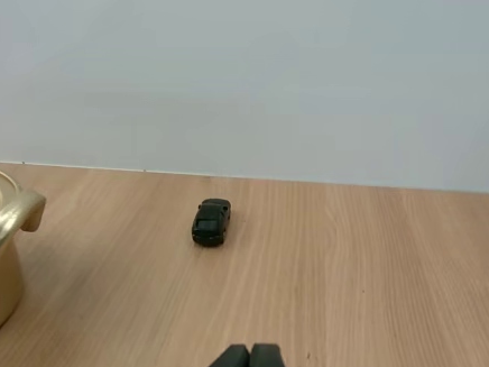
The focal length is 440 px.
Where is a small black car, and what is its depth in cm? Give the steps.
Location: (211, 221)
Opposite edges: (194, 218), (227, 226)
Size in the image = √((227 − 194)² + (226 − 218)²) = 34 px
Physical size ≈ 3.0 cm
Distance from the camera = focal length × physical size ÷ size in the image = 440 × 3.0 ÷ 34 = 38.8 cm
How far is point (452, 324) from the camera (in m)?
0.315
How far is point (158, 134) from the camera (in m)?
0.463
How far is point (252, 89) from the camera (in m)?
0.433
